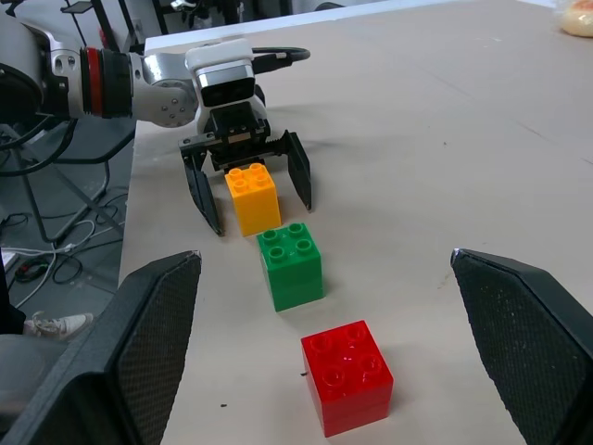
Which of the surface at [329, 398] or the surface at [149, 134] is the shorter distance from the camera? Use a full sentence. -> Between the surface at [329, 398] and the surface at [149, 134], the one closer to the camera is the surface at [329, 398].
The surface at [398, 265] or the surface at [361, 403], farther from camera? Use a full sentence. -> When the surface at [398, 265] and the surface at [361, 403] are compared by camera distance, the farther is the surface at [398, 265].
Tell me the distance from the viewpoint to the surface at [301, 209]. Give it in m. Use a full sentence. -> The camera sees the surface at [301, 209] at a depth of 0.288 meters.
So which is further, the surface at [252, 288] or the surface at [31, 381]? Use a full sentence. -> Depth comparison of the surface at [252, 288] and the surface at [31, 381]: the farther is the surface at [31, 381].
